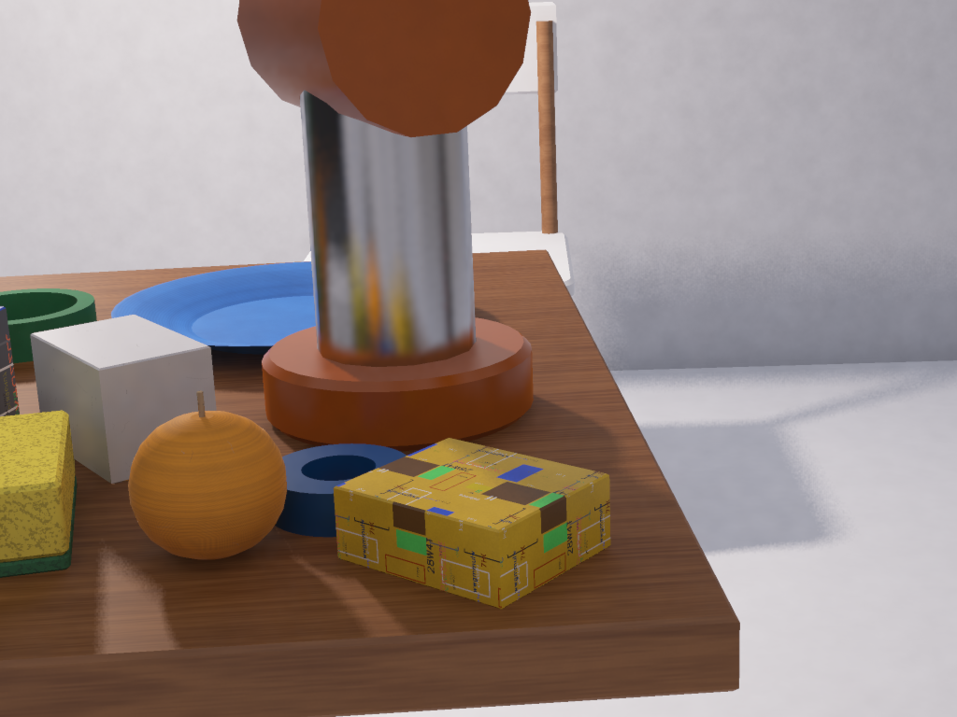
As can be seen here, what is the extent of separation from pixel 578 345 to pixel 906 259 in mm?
2583

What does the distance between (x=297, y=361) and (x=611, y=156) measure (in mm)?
2579

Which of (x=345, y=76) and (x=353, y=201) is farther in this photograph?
(x=353, y=201)

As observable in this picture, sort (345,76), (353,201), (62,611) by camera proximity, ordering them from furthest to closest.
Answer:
(353,201) → (345,76) → (62,611)

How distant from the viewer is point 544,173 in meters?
2.55

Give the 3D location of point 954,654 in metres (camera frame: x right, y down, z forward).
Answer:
(0.644, 0.401, 2.018)

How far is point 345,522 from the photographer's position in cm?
58.1

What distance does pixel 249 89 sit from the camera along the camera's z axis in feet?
10.61

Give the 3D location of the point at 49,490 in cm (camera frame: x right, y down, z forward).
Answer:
(-16.7, 5.1, 58.0)

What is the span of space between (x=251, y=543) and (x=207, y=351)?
0.14 metres

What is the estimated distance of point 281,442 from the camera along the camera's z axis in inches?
28.81

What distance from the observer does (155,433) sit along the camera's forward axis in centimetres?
58.4

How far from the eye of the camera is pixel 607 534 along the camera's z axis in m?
0.59

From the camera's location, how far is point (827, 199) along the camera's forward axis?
326.6cm

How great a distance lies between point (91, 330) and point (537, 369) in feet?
0.81

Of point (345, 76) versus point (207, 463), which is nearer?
point (207, 463)

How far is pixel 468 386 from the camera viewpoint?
710mm

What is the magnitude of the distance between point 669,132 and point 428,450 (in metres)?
2.71

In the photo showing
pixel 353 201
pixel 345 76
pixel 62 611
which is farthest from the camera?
pixel 353 201

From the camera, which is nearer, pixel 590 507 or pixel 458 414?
pixel 590 507

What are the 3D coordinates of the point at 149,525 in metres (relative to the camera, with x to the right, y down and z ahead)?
(-0.127, 0.064, 0.575)

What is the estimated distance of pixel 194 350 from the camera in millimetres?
693

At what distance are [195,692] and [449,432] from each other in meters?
0.22
